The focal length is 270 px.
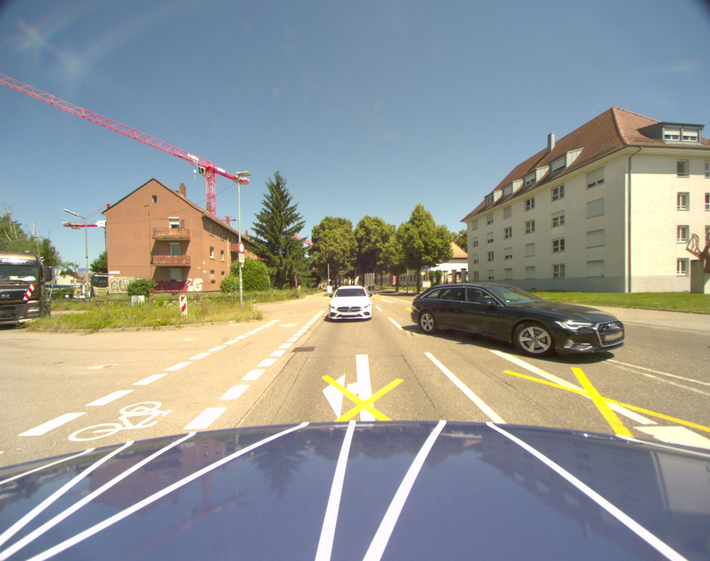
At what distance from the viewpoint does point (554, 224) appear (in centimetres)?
2842

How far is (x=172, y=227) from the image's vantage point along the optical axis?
89.1 ft

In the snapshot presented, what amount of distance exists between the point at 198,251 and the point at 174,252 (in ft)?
18.3

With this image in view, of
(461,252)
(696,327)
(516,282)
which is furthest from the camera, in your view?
(461,252)

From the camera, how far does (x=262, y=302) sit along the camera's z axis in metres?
22.2

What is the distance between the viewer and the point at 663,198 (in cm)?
2194

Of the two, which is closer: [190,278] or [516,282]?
[190,278]

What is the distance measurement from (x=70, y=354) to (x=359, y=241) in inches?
2133

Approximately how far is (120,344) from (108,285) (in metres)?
26.2

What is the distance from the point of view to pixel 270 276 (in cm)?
3559

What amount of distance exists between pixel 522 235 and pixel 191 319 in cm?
3571

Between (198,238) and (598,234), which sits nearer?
(598,234)

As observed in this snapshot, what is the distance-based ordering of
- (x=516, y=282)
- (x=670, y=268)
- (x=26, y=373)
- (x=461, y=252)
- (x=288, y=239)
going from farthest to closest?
(x=461, y=252), (x=288, y=239), (x=516, y=282), (x=670, y=268), (x=26, y=373)

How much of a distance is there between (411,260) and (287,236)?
1870 cm

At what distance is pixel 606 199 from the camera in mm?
23393

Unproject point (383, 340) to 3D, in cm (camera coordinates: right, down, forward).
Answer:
(80, 172, 759)

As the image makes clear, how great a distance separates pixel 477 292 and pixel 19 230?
60.4 meters

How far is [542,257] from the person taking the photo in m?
30.0

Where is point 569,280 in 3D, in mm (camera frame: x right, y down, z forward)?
(21266, -18, 26700)

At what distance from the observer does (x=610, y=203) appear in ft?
75.4

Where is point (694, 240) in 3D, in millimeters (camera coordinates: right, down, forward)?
(27930, -3271, 22235)

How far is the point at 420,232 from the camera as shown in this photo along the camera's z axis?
1265 inches

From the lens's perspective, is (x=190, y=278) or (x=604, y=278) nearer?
(x=604, y=278)
